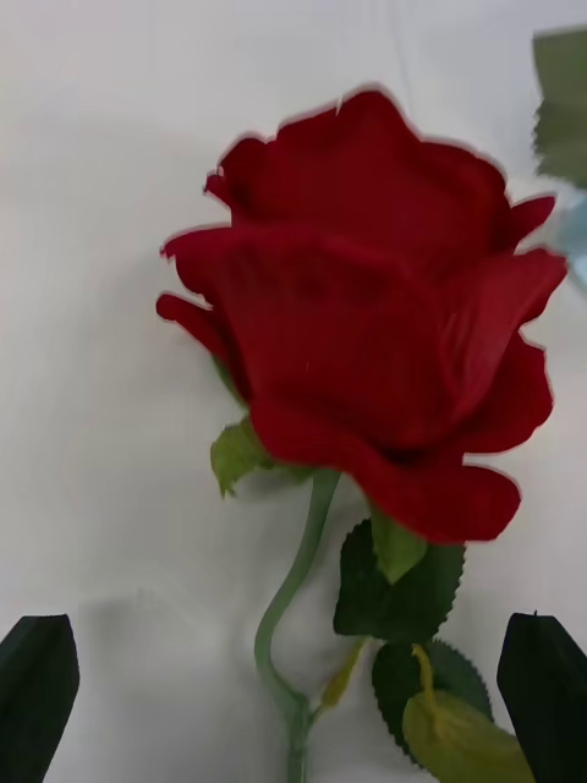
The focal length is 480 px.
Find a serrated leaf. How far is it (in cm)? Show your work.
Location: (418, 604)
Edges: (341, 575), (455, 592)
Span in the image = √((455 - 341)² + (592 - 575)²) = 115 px
Physical span ≈ 3.0 cm
Distance = focal length × physical span / span in the image = 480 × 3.0 / 115 = 12.5 cm
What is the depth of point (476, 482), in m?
0.084
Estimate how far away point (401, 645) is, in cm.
13.4
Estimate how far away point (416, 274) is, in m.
0.072
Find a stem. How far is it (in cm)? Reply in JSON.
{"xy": [296, 713], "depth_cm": 13.2}
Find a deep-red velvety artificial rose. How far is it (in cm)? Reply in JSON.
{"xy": [355, 289], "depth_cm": 7.3}
